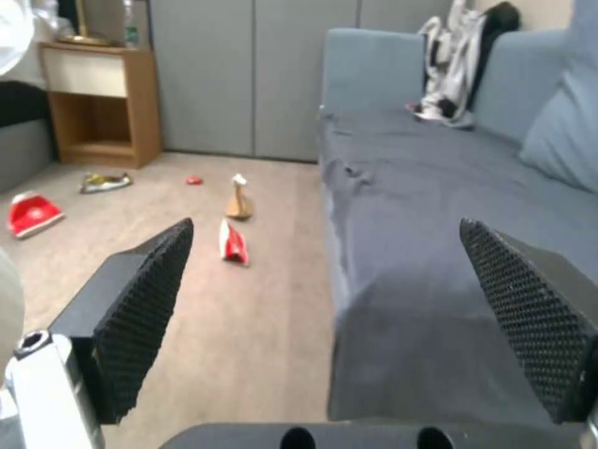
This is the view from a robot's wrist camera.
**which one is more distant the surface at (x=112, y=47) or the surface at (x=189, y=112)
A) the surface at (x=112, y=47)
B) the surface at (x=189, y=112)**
B) the surface at (x=189, y=112)

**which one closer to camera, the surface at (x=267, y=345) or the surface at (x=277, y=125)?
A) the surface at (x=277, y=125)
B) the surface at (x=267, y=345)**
B) the surface at (x=267, y=345)

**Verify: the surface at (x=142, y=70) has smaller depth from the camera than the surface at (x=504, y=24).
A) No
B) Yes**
A) No

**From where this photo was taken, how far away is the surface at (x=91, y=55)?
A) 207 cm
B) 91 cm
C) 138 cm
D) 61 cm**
C) 138 cm

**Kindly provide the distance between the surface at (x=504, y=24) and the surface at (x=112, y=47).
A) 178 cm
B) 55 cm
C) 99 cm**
A) 178 cm

